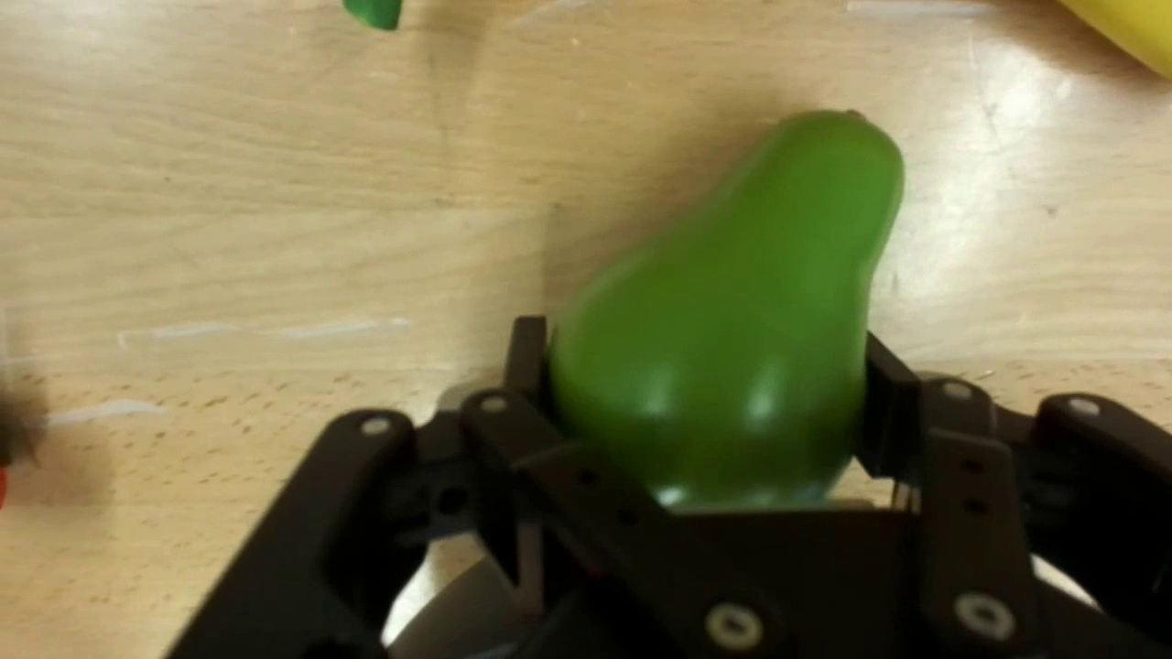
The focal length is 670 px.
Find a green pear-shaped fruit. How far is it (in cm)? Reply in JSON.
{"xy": [732, 315], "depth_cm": 12.3}
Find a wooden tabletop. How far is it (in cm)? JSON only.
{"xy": [274, 247], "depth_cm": 17.0}
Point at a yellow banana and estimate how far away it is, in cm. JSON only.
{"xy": [1132, 27], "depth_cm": 13.5}
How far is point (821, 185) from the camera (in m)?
0.133
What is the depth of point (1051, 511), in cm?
11.4
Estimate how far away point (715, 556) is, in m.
0.076
